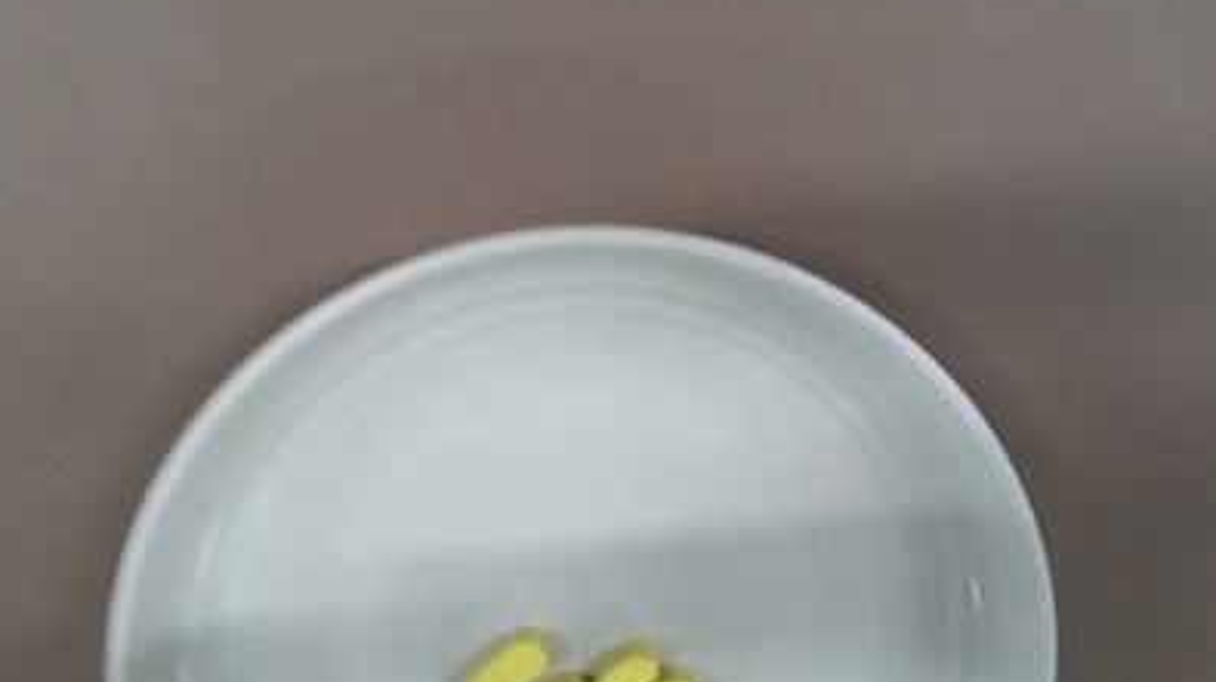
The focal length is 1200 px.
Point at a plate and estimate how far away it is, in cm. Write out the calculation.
Pixel: (603, 439)
Edge pixels: (109, 660), (1053, 660)
Size in the image = 1053 - 109 = 944 px
True size ≈ 19.9 cm
Depth = focal length * true size / size in the image = 1200 * 19.9 / 944 = 25.3 cm
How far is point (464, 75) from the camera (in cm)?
24.5
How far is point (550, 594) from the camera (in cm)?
26.5
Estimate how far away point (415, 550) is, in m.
0.261
